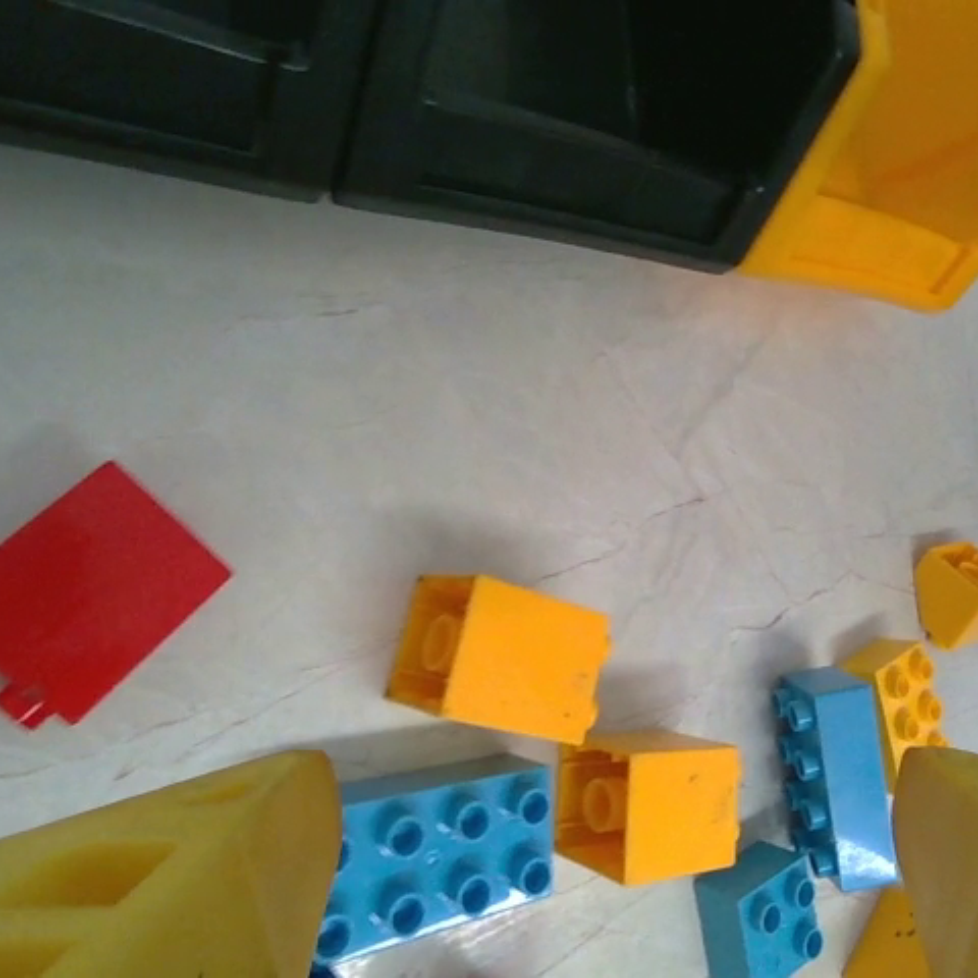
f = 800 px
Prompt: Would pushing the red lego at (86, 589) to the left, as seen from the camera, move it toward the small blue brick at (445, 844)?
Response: no

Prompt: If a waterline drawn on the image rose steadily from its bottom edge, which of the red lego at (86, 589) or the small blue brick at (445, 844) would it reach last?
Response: the red lego

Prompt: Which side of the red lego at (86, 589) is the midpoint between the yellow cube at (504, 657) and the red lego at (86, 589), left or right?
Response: right

